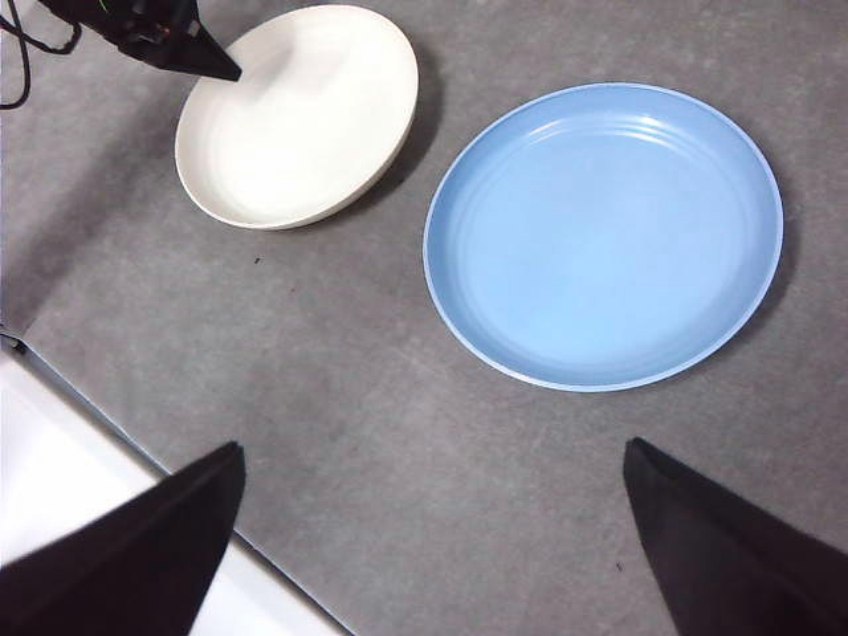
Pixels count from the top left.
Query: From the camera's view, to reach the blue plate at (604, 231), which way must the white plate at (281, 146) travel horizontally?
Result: Right
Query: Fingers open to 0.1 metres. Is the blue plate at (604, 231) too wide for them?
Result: Yes
